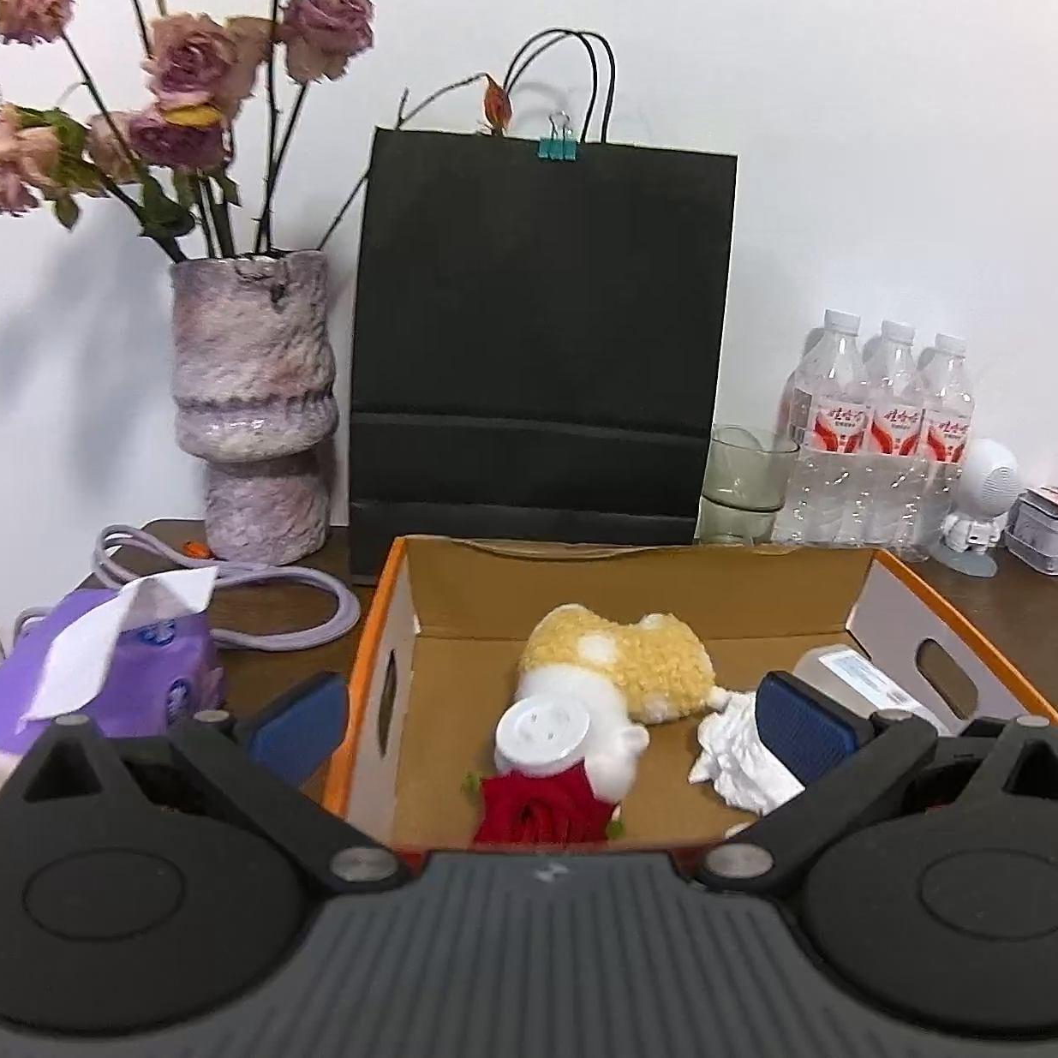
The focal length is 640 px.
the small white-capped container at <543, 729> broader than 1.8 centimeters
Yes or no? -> yes
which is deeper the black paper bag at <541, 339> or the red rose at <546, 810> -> My answer is the black paper bag.
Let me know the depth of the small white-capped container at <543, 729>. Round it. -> The small white-capped container at <543, 729> sits about 27 centimeters away.
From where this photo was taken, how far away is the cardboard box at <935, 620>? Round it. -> The depth is 34 centimeters.
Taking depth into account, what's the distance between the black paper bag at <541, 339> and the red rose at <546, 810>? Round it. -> The distance is about 30 centimeters.
